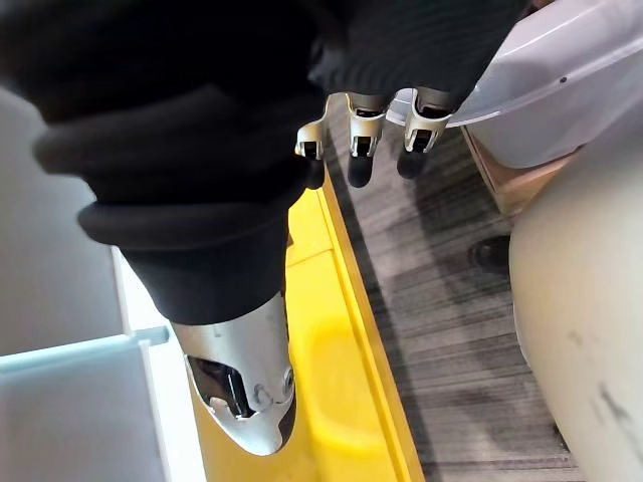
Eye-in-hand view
Prompt: In this picture, how far from the camera is the spot at [471, 160]? I need it in cm.
Response: 57.1 centimetres

Prompt: If I'm looking through this camera, how far away is the spot at [540, 420]? I need it in cm.
Response: 50.3 centimetres

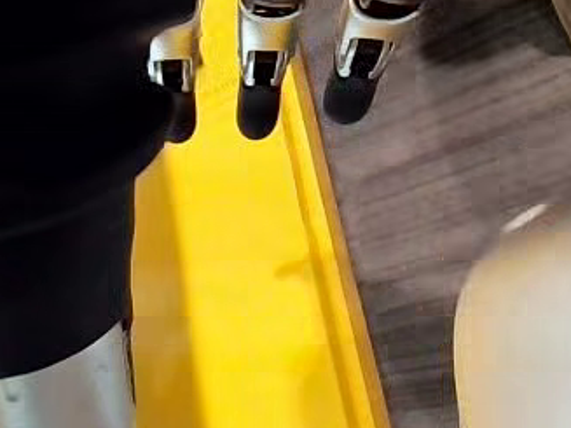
Prompt: In this picture, how far from the camera is the spot at [187, 84]? I need it in cm.
Response: 15.5 centimetres

Prompt: If I'm looking through this camera, how far away is the spot at [250, 289]? I need it in cm.
Response: 46.5 centimetres

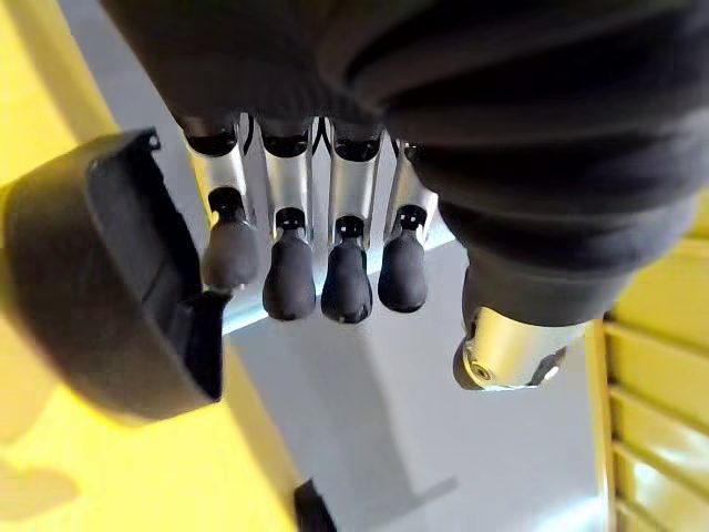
Prompt: In this picture, how far from the camera is the spot at [433, 187]? I need it in cm.
Response: 7.8 centimetres

Prompt: If I'm looking through this camera, how far away is the spot at [284, 162]? I need it in cm.
Response: 13.0 centimetres

